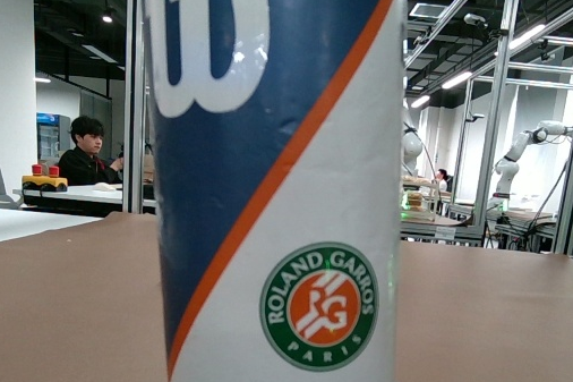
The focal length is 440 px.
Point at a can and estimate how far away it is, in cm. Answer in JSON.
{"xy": [275, 71], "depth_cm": 8.7}
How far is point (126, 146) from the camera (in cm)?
111.2
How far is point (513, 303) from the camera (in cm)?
62.7
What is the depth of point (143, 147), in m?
1.135
